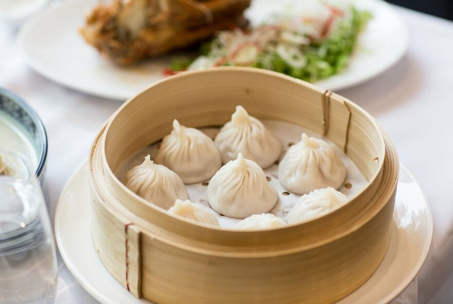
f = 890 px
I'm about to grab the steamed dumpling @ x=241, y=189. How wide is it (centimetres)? Something like 4.8 centimetres.
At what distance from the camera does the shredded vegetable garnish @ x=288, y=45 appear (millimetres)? 861 millimetres, roughly.
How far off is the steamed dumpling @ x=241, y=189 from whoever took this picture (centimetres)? Looks like 60.6 centimetres.
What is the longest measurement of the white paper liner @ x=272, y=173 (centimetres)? I make the white paper liner @ x=272, y=173 about 17.6 centimetres.
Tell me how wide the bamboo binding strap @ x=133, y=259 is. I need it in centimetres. Roughly 1.0 centimetres.
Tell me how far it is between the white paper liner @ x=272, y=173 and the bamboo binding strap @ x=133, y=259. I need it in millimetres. roughly 163 millimetres
